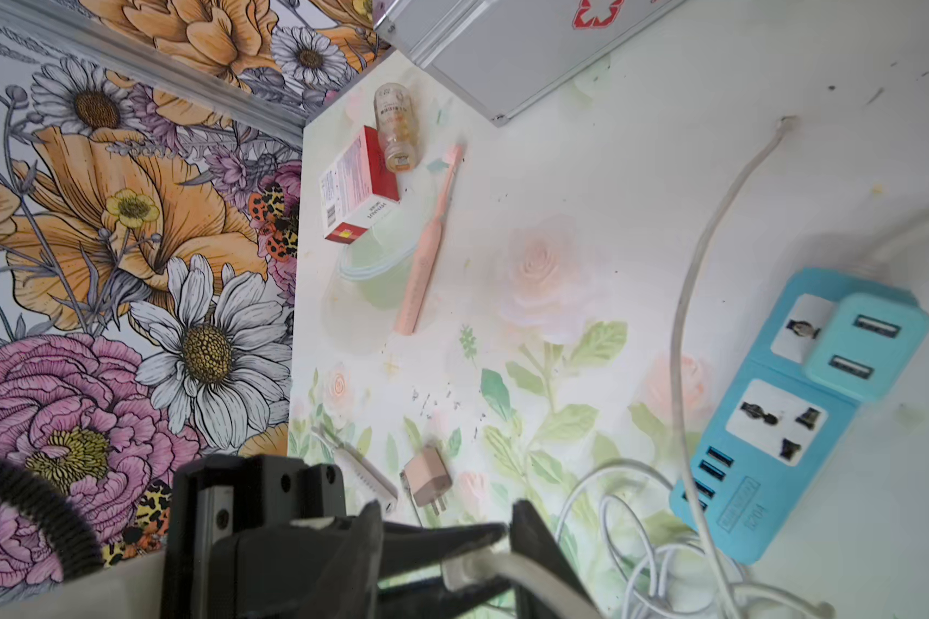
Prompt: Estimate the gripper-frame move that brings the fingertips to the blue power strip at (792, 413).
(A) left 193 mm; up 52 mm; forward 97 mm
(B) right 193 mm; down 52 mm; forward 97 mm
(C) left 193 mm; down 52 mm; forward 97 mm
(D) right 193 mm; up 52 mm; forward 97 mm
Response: B

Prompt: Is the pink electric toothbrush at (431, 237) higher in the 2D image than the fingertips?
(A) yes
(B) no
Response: A

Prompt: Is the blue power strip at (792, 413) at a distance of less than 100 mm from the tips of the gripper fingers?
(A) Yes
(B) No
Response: B

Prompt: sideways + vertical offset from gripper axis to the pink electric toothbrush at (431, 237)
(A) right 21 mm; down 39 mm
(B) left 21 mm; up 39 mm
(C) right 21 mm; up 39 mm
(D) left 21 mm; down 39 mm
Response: D

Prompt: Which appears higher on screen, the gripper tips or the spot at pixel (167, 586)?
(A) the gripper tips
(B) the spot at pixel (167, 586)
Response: A

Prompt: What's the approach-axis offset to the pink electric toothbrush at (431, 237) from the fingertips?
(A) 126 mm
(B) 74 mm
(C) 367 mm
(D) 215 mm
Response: C

